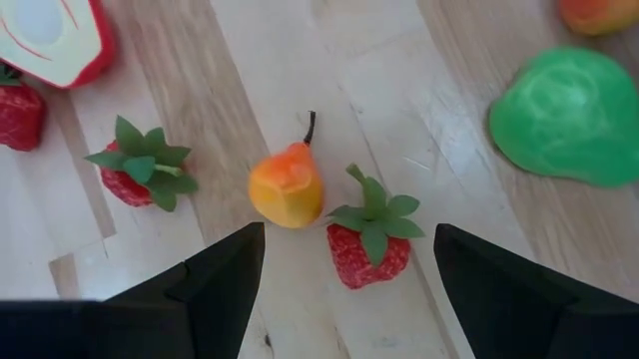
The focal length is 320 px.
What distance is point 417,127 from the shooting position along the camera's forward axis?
0.141m

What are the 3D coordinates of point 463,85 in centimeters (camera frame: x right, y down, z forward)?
(6.1, -4.1, 13.8)

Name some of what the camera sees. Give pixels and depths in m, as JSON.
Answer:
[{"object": "strawberry", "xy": [367, 255], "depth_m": 0.109}]

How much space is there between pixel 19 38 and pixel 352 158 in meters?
0.159

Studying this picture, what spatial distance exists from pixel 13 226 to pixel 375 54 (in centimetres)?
21.1

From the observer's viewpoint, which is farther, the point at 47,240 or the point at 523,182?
the point at 47,240

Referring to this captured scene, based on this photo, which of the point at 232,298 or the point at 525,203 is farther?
the point at 525,203

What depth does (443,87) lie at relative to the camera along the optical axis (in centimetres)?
13.9

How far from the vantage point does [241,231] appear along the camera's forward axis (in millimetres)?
96

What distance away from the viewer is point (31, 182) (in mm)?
174

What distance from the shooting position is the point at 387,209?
0.405ft

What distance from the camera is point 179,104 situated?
0.160 meters

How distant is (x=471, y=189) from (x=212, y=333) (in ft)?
0.373

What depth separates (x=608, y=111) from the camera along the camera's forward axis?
0.360 feet

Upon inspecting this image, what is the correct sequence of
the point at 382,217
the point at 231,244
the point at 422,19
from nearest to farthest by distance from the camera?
the point at 231,244
the point at 382,217
the point at 422,19

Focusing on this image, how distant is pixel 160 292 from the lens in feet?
0.198

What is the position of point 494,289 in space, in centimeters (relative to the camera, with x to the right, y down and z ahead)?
(4.0, 2.5, 7.5)

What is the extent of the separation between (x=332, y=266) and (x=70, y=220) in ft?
0.460
